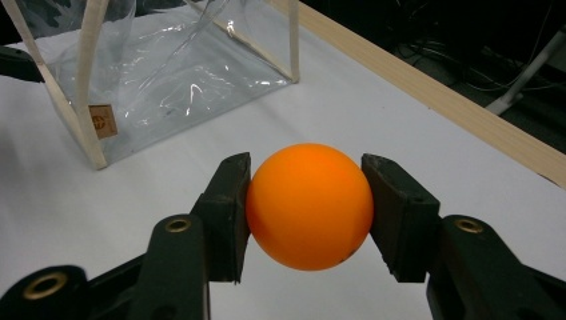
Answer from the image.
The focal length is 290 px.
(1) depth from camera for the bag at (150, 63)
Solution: 38.1 cm
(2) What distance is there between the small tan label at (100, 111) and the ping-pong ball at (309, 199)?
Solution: 24.8 cm
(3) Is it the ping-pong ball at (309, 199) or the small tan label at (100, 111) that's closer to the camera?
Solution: The ping-pong ball
